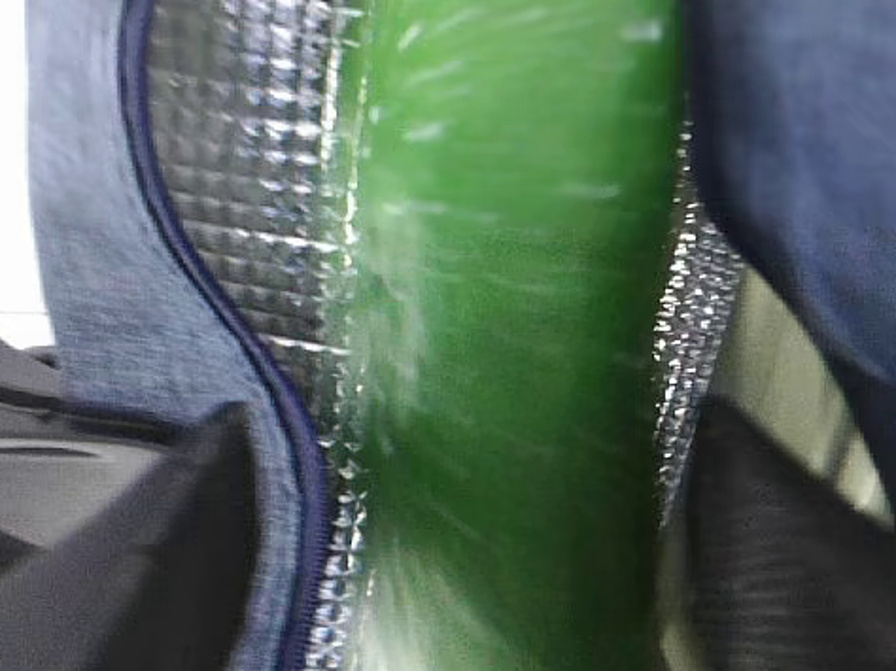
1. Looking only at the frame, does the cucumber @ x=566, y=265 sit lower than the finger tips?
no
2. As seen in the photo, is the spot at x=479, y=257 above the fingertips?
yes
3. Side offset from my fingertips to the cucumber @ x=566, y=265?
1.1 centimetres right
